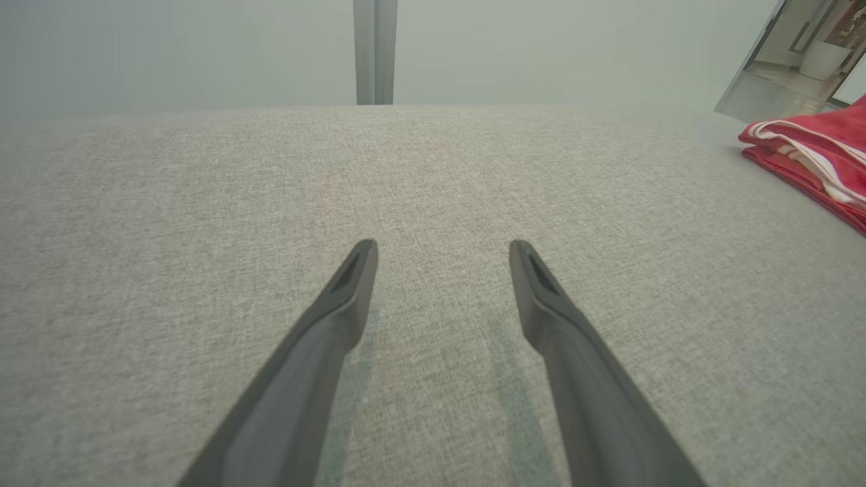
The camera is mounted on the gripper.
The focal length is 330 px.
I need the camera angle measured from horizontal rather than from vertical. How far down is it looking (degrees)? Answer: 43
